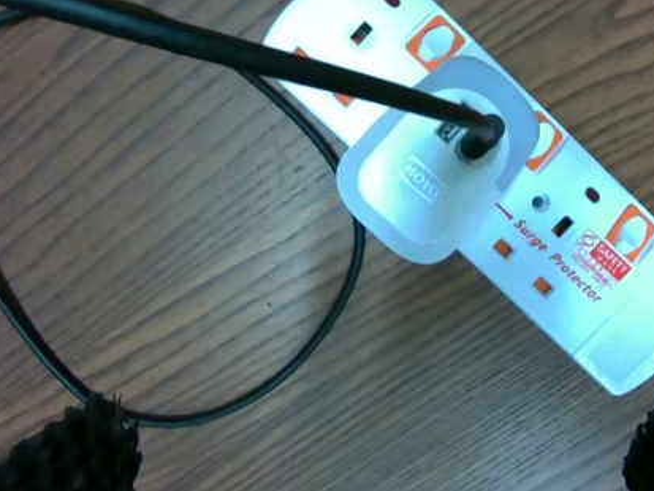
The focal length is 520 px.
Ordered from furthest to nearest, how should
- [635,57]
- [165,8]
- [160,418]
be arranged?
[160,418]
[165,8]
[635,57]

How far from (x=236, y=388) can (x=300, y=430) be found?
0.035m

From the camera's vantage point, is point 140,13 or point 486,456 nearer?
point 140,13

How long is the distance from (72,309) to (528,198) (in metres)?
0.207

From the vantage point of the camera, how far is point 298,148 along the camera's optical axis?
0.229 m

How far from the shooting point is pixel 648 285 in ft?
0.622

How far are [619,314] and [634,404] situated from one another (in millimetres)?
61

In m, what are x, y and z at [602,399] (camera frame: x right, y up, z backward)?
(0.128, -0.072, -0.223)

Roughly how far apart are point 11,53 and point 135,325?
0.426ft

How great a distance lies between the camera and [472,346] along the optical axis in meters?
0.228

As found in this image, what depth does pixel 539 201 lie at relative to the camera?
0.630 feet

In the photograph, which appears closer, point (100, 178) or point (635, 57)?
point (635, 57)

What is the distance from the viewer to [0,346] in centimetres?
25.7

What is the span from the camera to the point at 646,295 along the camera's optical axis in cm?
18.9

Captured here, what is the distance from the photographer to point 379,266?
230mm

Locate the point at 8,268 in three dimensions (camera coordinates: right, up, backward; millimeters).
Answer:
(-142, -10, -252)

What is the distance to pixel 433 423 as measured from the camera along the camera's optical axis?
0.770ft

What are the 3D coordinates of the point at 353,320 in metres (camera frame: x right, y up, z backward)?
(0.013, -0.034, -0.234)

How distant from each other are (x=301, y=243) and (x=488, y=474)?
0.457 feet

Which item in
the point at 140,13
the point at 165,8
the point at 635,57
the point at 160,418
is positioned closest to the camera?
the point at 140,13

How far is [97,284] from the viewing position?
9.75 inches

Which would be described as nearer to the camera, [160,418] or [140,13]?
[140,13]

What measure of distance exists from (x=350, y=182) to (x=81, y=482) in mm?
114
